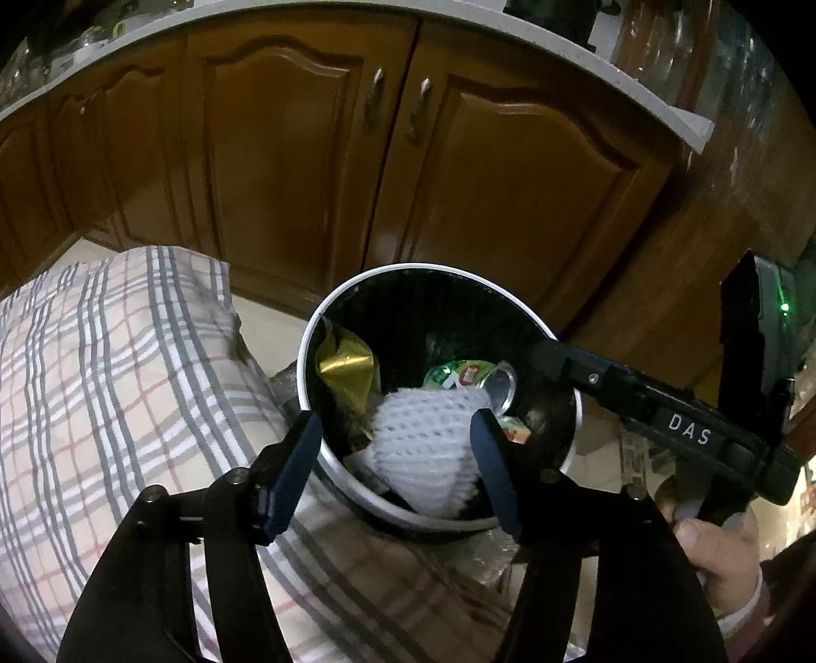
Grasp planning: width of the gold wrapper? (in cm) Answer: About 4.0 cm.
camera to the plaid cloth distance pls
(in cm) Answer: About 15.7 cm.
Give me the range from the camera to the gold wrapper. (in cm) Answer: About 17.8 cm.
